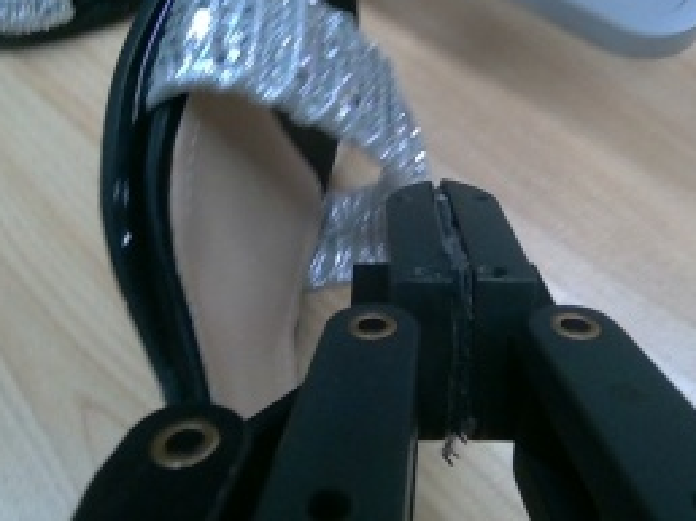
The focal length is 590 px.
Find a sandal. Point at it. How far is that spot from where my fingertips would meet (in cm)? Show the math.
Where the fingertips would meet: at (433, 230), depth: about 11.2 cm
Sandal: at (254, 82), depth: about 10.6 cm
Ahead = object depth - fingertip depth = 10.6 - 11.2 = -0.6 cm
Right of the fingertips: about -3.3 cm
Down from the fingertips: about -2.7 cm
Straight-line distance = sqrt(ahead^2 + right^2 + down^2) = sqrt((-0.6)^2 + (-3.3)^2 + (-2.7)^2) = 4.3 cm
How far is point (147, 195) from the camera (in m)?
0.111
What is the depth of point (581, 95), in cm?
20.5
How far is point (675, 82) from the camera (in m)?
0.203
